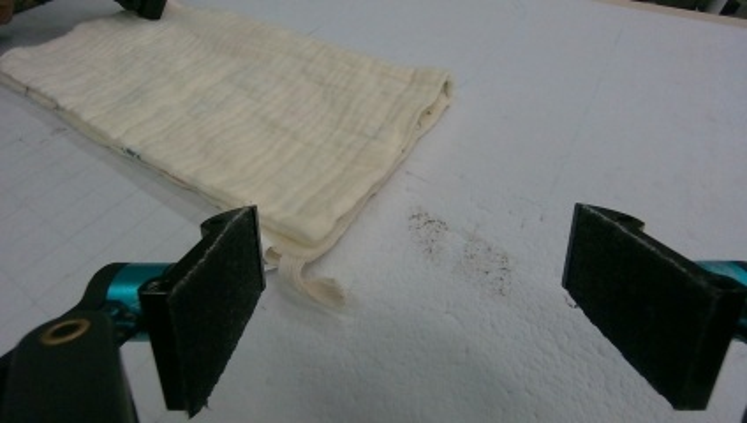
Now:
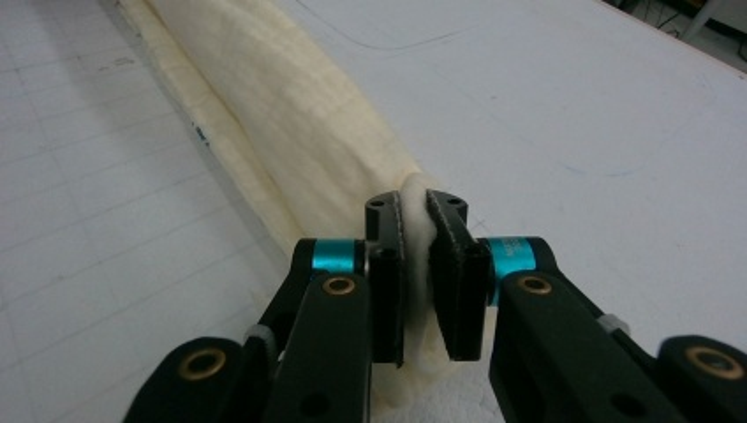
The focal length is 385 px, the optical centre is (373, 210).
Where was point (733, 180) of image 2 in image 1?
[540, 64]
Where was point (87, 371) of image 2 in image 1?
hidden
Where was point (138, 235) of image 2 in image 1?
[113, 234]
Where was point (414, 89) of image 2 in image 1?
[292, 78]
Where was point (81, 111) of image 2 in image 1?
[39, 174]
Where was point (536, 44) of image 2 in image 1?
[382, 17]
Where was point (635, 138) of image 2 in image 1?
[466, 58]
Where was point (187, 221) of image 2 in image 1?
[146, 215]
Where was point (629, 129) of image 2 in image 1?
[462, 54]
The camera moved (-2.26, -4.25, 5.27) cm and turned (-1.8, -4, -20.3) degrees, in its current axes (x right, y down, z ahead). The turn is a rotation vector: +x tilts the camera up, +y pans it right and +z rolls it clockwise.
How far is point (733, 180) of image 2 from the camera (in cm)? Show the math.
Same point in image 1: (540, 64)
Lens distortion: small
With the camera's turn undone = (540, 64) rotated by (1.8, 4, 20.3) degrees = (620, 120)
Shift in x = 620 - 733 = -113 px
Pixels from centre = 620 - 373 = 247 px
Depth = (focal length * move right - pixels from centre * move ahead) / shift = (385 * (-2.26) - 247 * 5.27) / (-113) = (-870.1 - 1301.69) / (-113) = -2171.79 / (-113) = 19.2 cm
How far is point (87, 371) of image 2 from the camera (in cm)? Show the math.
Same point in image 1: hidden, so can't triangulate
Depth by eye: about 10.1 cm
